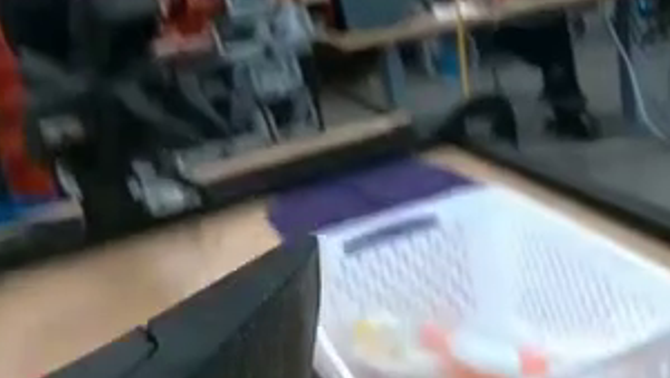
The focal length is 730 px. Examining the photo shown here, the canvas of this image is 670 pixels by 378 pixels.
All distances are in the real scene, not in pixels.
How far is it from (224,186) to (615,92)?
324.5cm

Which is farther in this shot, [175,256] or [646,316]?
[175,256]

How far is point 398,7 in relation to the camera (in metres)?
2.370

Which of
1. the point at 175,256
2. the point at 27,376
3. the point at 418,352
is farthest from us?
the point at 175,256

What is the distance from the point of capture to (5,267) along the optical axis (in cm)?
70.9

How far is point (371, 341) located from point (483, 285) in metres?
0.079

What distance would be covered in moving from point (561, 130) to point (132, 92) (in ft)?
10.214

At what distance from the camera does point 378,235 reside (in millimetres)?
434

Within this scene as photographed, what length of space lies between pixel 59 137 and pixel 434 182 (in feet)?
1.141

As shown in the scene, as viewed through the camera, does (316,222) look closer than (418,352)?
No

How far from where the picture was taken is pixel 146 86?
581 mm

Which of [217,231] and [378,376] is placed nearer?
[378,376]

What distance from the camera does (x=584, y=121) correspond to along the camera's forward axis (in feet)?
10.571

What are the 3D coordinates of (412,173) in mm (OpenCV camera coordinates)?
(83, -17, 754)

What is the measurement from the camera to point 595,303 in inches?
14.00

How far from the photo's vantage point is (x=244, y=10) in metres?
2.280

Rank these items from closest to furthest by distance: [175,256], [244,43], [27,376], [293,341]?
1. [293,341]
2. [27,376]
3. [175,256]
4. [244,43]

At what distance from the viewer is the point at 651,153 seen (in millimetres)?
2948

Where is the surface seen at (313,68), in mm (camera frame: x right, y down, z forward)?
(-65, -412, 2460)

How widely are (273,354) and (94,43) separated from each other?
52.3 cm

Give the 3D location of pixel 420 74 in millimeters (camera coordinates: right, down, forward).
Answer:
(523, -684, 4259)

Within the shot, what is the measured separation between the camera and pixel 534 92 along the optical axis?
12.267 feet

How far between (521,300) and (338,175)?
37.8 centimetres
